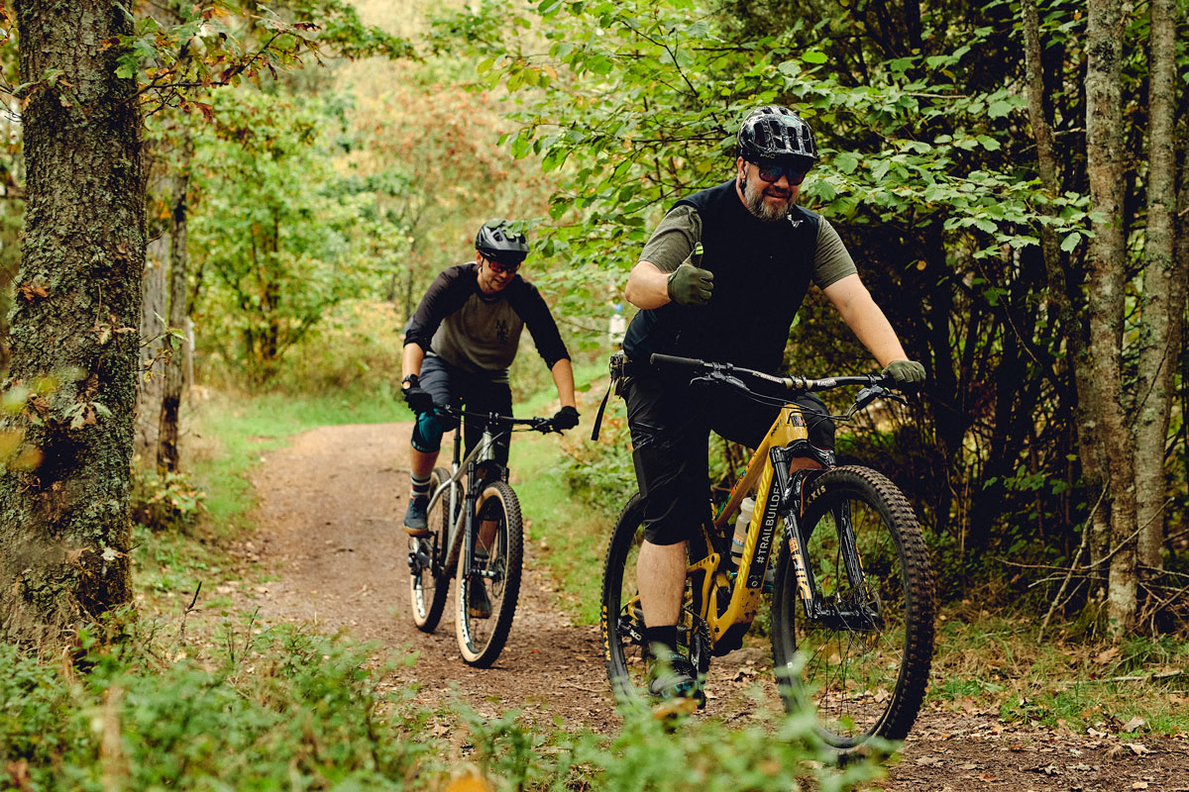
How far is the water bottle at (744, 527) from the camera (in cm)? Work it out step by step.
Edge pixels: (749, 497), (733, 563)
Real size ≈ 26.1 cm
Size in pixels = √((749 - 733)² + (563 - 497)²) = 68 px
Focal length ≈ 940 px
Distance from the camera = focal length · real size / size in pixels = 940 · 26.1 / 68 = 360.8 cm
